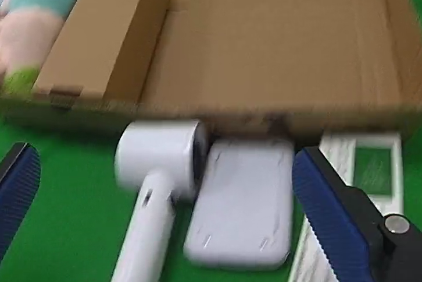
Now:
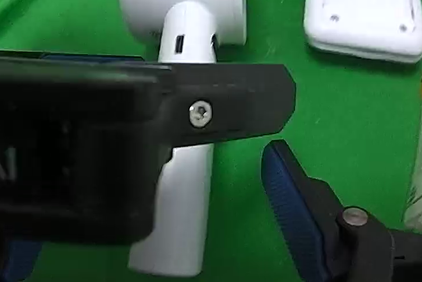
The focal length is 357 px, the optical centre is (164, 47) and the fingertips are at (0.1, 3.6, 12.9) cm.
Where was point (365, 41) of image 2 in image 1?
[228, 258]
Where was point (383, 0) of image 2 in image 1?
[251, 219]
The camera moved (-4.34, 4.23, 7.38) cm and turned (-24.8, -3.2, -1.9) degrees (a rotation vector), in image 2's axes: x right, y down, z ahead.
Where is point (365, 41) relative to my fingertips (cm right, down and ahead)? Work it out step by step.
In image 1: (228, 258)
Lens distortion: too large to triangulate
Depth ~ 15.6 cm
Right of the camera ~ 9.9 cm
Down from the camera ~ -0.3 cm
Offset = (right, down, depth) - fingertips = (9.9, -0.3, 15.6) - (0.1, 3.6, 12.9) = (9.8, -3.9, 2.7) cm
Is that point where the fingertips would close? no
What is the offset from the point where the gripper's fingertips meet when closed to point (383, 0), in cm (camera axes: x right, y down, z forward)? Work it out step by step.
In image 1: (251, 219)
Lens distortion: too large to triangulate
Depth ~ 16.0 cm
Right of the camera ~ 11.4 cm
Down from the camera ~ -2.4 cm
Offset = (right, down, depth) - fingertips = (11.4, -2.4, 16.0) - (0.1, 3.6, 12.9) = (11.3, -6.0, 3.1) cm
Is that point where the fingertips would close? no
